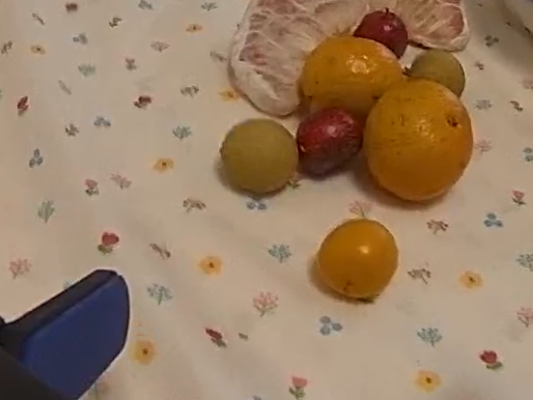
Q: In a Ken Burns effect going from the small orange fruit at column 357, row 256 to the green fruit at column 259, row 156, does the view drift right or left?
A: Left.
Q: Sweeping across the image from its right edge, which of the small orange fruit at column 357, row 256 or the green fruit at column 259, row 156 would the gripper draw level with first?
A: The small orange fruit.
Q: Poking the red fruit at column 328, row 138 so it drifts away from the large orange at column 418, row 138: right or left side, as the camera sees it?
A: Right.
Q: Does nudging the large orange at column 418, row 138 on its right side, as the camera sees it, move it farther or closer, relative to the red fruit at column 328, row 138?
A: Closer.
